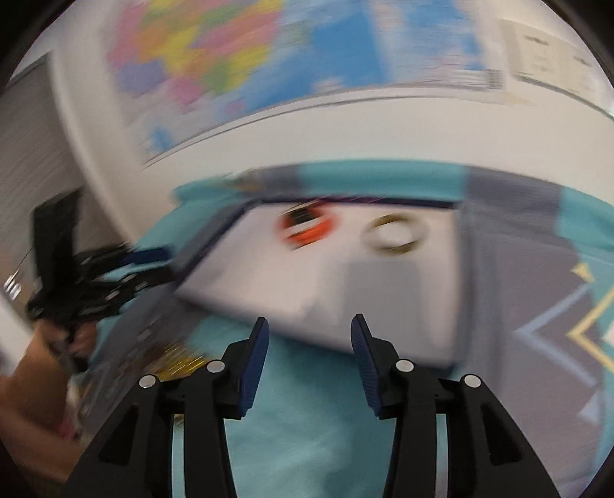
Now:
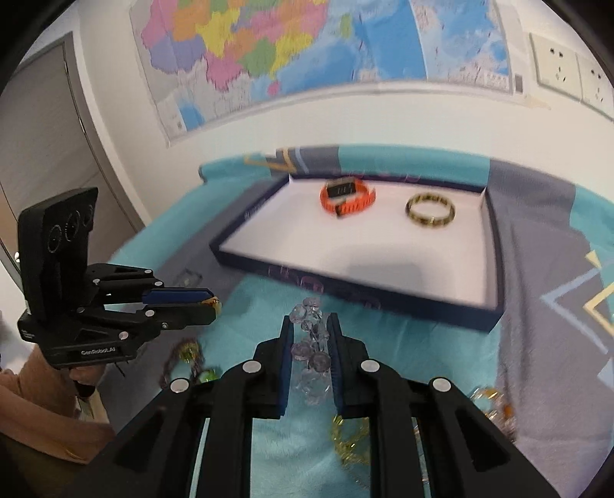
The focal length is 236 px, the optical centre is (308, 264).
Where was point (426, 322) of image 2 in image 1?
hidden
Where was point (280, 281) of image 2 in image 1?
[237, 322]
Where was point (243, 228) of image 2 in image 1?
[205, 263]
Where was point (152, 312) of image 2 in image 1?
moved
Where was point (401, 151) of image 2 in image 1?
[368, 165]
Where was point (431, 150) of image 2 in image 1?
[400, 162]
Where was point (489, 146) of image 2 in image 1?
[463, 153]
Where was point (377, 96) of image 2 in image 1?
[339, 108]
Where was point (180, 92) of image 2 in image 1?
[150, 114]
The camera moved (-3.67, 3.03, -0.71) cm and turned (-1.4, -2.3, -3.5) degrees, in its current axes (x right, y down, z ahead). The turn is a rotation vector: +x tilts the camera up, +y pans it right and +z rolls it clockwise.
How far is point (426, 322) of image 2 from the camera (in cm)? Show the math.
In image 1: hidden, so can't triangulate
Estimated depth ≈ 16.2 cm
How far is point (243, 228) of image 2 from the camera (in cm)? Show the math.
In image 1: (205, 263)
Lens distortion: too large to triangulate
Estimated depth ≈ 30.1 cm
